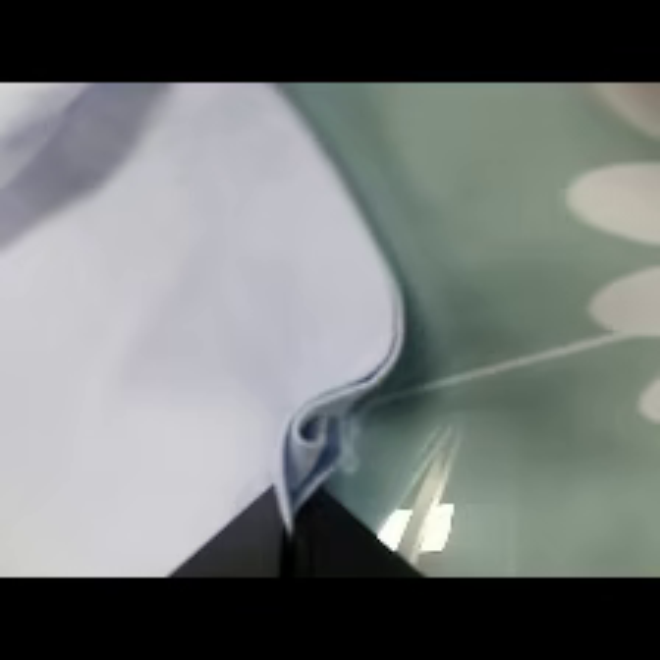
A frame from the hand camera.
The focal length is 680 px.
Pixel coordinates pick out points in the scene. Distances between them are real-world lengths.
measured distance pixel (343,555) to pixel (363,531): 0.015 m.
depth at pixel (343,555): 0.142 m.
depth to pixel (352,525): 0.158 m.
